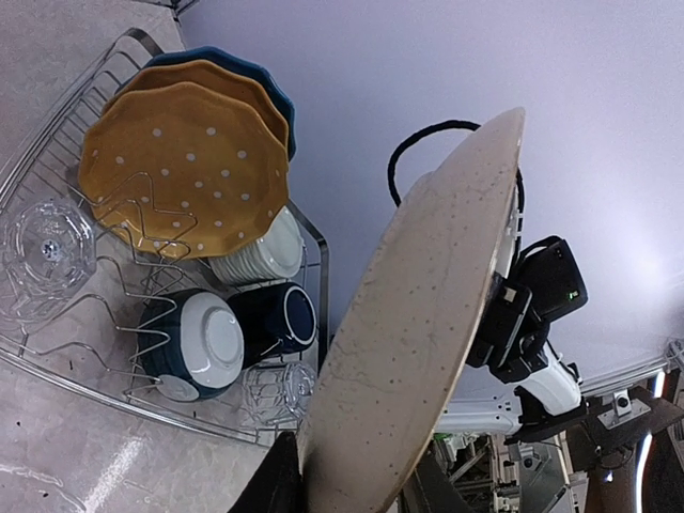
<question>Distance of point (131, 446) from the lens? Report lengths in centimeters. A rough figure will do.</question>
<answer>29</answer>
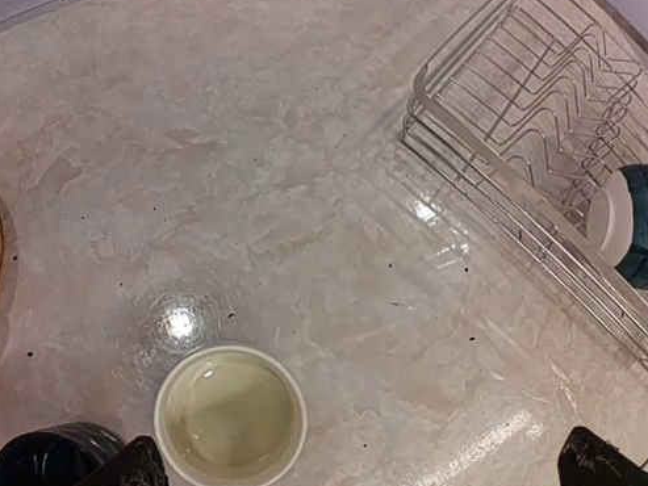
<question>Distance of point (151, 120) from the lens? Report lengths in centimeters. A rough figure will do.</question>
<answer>38</answer>
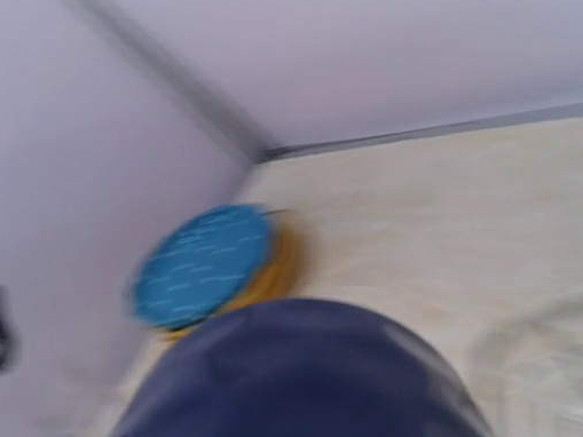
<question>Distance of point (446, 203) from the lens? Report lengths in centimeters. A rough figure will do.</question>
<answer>56</answer>
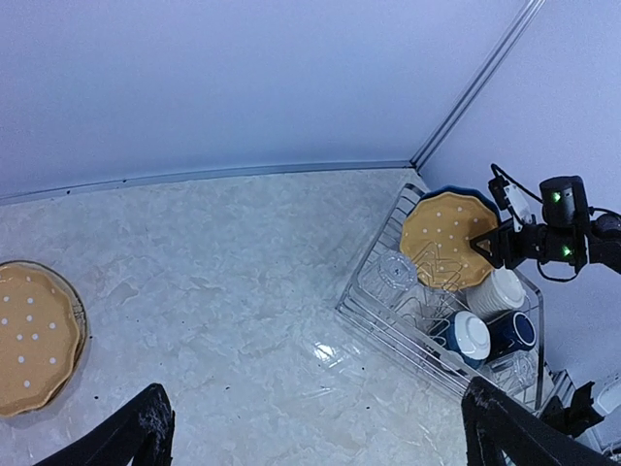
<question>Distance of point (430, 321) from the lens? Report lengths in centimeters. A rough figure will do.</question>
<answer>60</answer>
